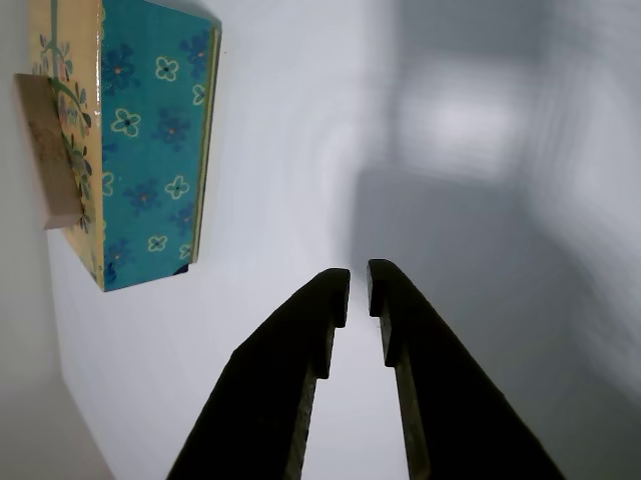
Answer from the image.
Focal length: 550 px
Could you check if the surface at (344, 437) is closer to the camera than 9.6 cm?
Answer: no
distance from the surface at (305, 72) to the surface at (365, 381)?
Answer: 11.6 cm
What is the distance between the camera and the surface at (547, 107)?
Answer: 14.2 cm
